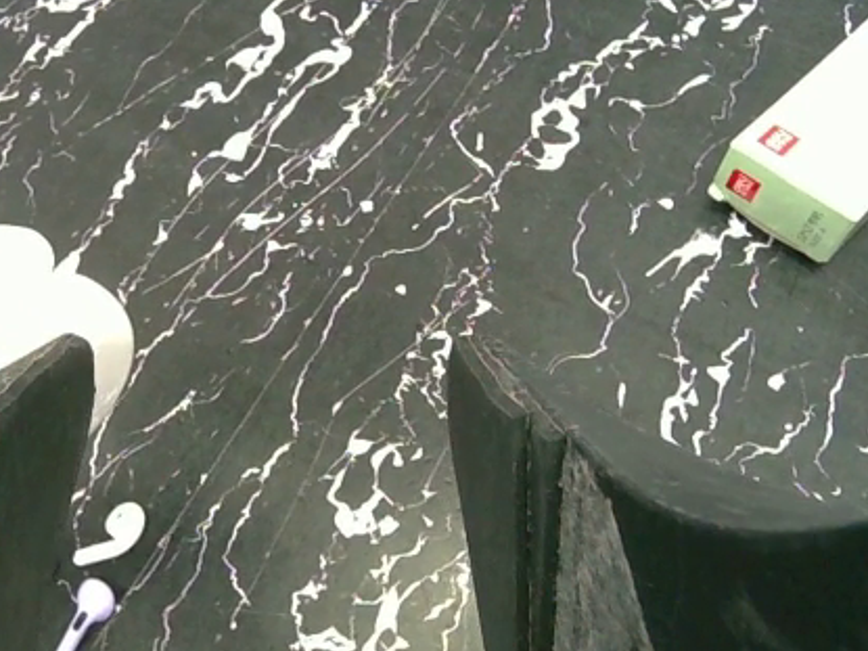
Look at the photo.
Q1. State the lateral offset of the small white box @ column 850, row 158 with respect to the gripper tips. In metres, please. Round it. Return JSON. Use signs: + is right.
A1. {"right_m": 0.22}

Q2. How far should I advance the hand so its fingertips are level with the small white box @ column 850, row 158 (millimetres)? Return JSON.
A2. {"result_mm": 151}

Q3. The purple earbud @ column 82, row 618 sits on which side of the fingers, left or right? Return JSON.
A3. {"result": "left"}

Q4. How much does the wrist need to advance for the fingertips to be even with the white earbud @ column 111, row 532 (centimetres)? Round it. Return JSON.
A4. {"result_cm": 4}

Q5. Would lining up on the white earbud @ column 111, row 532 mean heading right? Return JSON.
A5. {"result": false}

